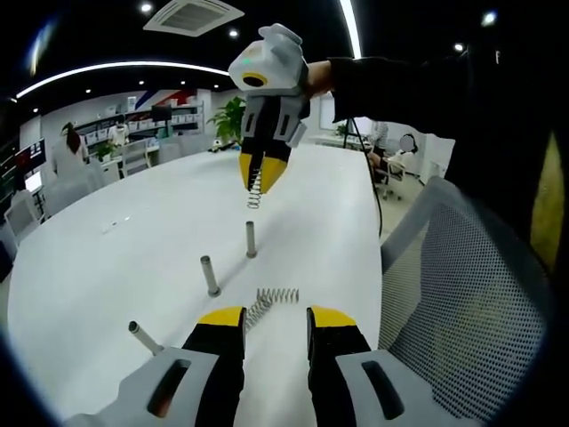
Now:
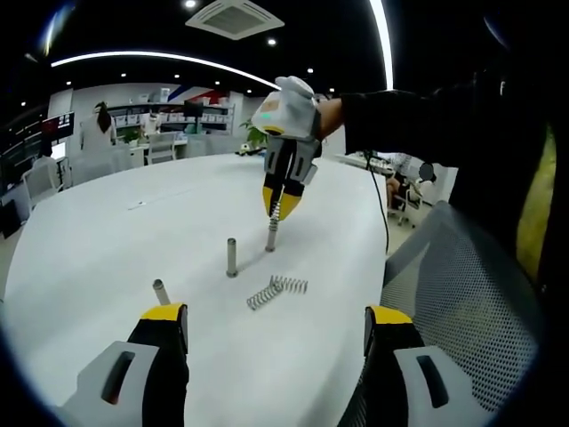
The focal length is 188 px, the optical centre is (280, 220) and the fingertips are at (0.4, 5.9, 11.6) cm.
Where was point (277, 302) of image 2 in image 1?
[268, 319]
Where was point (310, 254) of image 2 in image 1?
[297, 254]
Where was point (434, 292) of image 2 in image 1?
[442, 283]
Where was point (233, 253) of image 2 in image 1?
[210, 271]
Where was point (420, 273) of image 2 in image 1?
[422, 259]
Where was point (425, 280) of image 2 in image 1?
[429, 268]
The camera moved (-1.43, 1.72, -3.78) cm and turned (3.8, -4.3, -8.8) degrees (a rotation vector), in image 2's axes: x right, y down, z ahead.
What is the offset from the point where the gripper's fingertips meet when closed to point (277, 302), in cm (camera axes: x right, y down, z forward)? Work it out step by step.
In image 1: (268, 319)
Lens distortion: too large to triangulate
Estimated depth ≈ 22.5 cm
Right of the camera ≈ -0.4 cm
Down from the camera ≈ 10.4 cm
Offset = (right, down, depth) - fingertips = (-0.4, 10.4, 22.5) - (0.4, 5.9, 11.6) = (-0.8, 4.5, 10.9) cm
Would closing now pinch that exact spot? no
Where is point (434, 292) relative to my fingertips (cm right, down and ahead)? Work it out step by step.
In image 1: (442, 283)
Lens distortion: too large to triangulate
Estimated depth ≈ 16.6 cm
Right of the camera ≈ 19.5 cm
Down from the camera ≈ 9.1 cm
Offset = (right, down, depth) - fingertips = (19.5, 9.1, 16.6) - (0.4, 5.9, 11.6) = (19.1, 3.2, 5.0) cm
Would closing now pinch that exact spot? no
